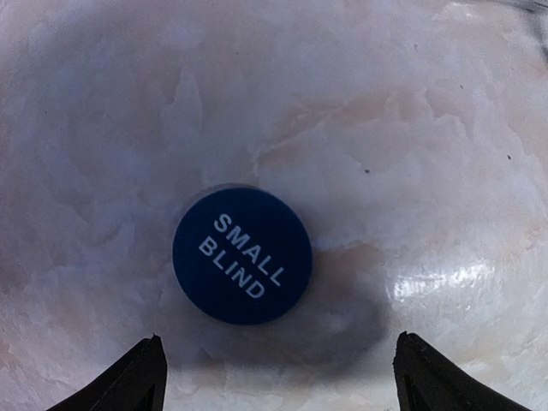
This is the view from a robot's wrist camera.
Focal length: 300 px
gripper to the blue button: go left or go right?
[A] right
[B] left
B
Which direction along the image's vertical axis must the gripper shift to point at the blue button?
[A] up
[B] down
A
